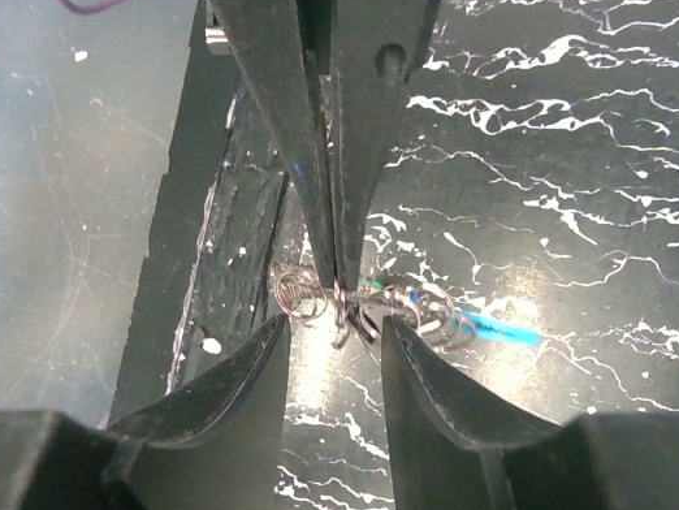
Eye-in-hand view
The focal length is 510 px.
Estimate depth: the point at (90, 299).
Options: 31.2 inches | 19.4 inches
19.4 inches
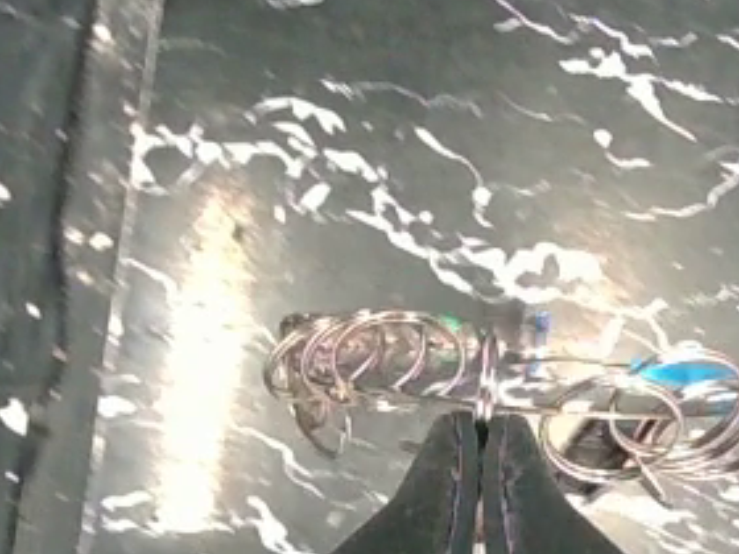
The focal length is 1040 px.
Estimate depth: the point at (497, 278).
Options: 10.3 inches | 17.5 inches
17.5 inches
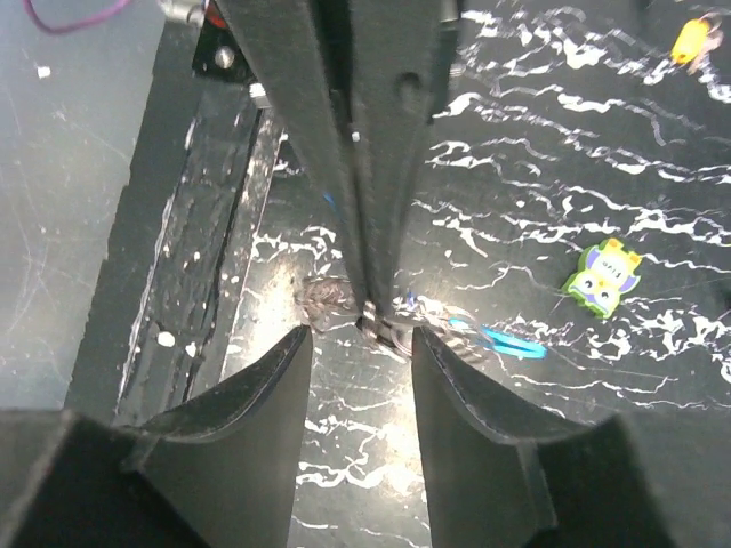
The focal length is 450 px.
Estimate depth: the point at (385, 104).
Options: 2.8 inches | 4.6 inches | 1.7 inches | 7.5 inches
4.6 inches
